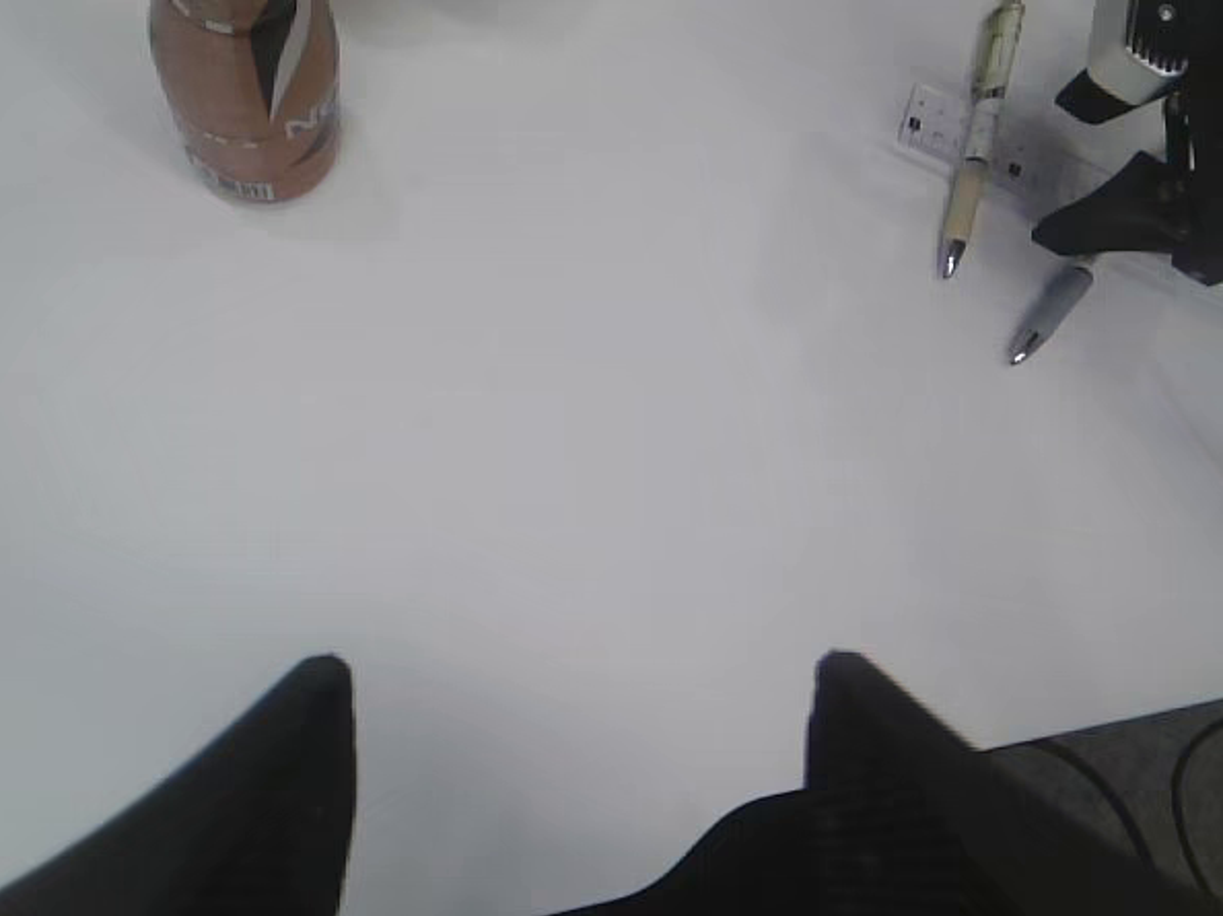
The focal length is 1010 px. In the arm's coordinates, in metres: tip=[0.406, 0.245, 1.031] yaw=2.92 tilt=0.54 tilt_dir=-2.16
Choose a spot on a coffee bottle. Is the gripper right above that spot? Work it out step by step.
Coffee bottle: at (250, 66)
Where the gripper would land: (422, 635)
Gap right in the picture ≈ -0.062 m
Gap up in the picture ≈ 0.167 m
Picture right, in the arm's axes = (cos(yaw), sin(yaw)) = (cos(2.92), sin(2.92)) = (-0.976, 0.220)
Picture up, in the arm's axes = (-sin(yaw), cos(yaw)) = (-0.220, -0.976)
Move = gap right × picture right + gap up × picture up = -0.062 × (-0.976, 0.220) + 0.167 × (-0.220, -0.976) = (0.024, -0.177) m
Target = tip + move = (0.406, 0.245) + (0.024, -0.177) = (0.430, 0.068) m
Distance to move = √(0.024² + (-0.177)²) = 0.179 m
Lined up (within 0.02 m)? 0.179 ≥ 0.02, so no
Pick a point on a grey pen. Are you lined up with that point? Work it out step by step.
Grey pen: at (1069, 287)
Where the gripper would land: (422, 635)
Gap right in the picture ≈ 0.286 m
Gap up in the picture ≈ 0.157 m
Picture right, in the arm's axes = (cos(yaw), sin(yaw)) = (cos(2.92), sin(2.92)) = (-0.976, 0.220)
Picture up, in the arm's axes = (-sin(yaw), cos(yaw)) = (-0.220, -0.976)
Move = gap right × picture right + gap up × picture up = 0.286 × (-0.976, 0.220) + 0.157 × (-0.220, -0.976) = (-0.314, -0.090) m
Target = tip + move = (0.406, 0.245) + (-0.314, -0.090) = (0.092, 0.155) m
Distance to move = √((-0.314)² + (-0.090)²) = 0.327 m
Lined up (within 0.02 m)? 0.327 ≥ 0.02, so no
